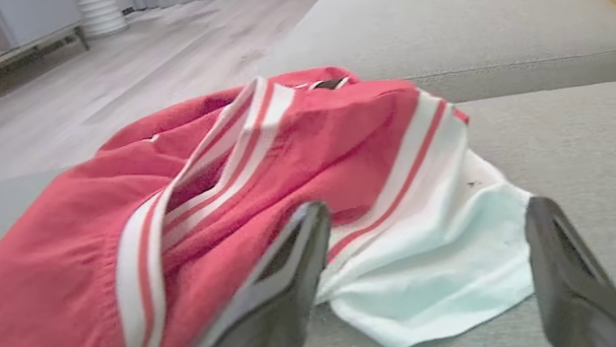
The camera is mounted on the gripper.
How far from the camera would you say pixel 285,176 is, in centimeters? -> 22.2
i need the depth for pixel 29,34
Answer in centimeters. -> 273.4
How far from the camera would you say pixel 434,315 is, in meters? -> 0.190
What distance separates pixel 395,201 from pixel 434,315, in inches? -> 2.1
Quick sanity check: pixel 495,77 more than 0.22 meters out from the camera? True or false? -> True.
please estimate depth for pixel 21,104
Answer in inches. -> 93.4
